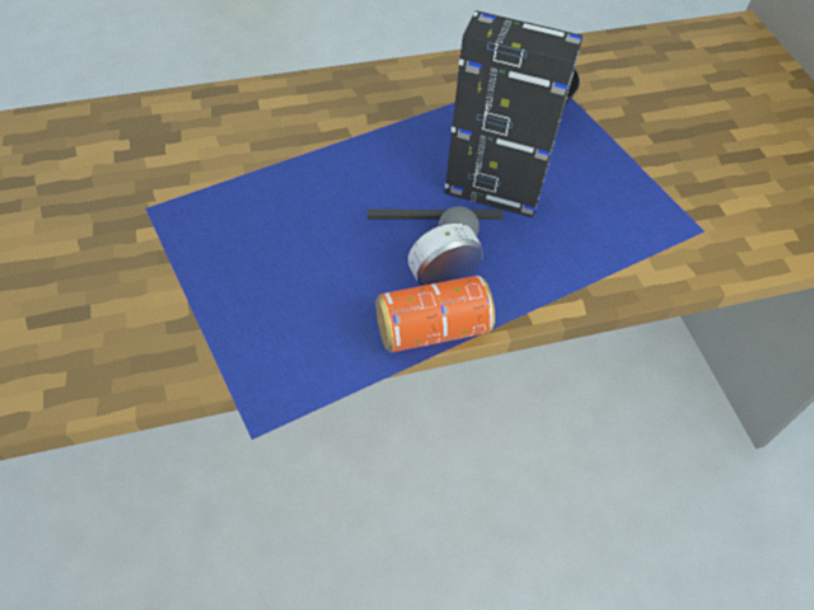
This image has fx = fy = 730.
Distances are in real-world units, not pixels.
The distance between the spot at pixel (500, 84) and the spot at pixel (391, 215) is 0.221 m.
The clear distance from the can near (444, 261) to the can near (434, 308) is 0.013 m.
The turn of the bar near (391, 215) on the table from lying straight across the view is 2°.
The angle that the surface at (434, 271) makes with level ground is 90°.
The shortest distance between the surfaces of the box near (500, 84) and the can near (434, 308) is 0.150 m.
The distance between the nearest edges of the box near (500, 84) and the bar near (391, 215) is 0.006 m.
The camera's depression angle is 55°.
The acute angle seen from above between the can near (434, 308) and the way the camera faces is 72°.
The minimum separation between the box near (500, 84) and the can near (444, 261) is 0.096 m.
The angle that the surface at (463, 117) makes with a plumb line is 0°.
